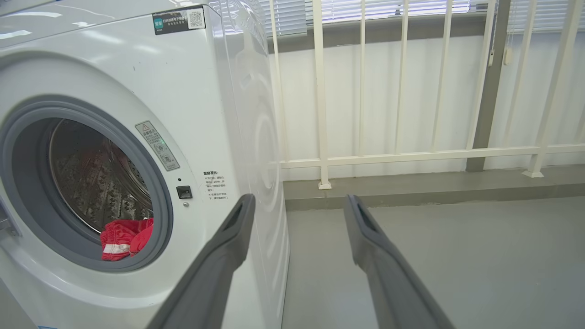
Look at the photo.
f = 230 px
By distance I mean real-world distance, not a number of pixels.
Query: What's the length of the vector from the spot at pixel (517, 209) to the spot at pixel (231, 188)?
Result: 141 cm
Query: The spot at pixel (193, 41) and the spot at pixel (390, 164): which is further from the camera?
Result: the spot at pixel (390, 164)
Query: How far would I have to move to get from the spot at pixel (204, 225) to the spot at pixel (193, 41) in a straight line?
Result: 27 cm
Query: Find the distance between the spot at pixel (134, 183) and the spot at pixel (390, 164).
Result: 136 cm
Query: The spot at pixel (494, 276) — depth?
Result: 71 cm
